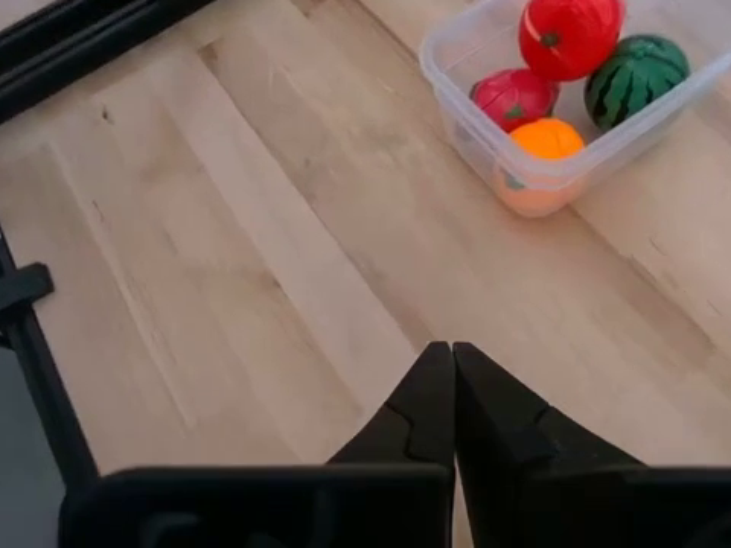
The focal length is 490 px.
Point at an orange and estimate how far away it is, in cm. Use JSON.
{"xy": [547, 140], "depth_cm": 28.3}
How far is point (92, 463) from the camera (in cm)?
29.6
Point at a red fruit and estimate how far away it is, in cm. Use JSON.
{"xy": [567, 35], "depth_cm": 27.9}
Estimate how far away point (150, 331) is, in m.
0.325
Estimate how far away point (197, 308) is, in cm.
32.7
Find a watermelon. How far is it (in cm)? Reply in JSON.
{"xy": [635, 79], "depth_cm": 28.5}
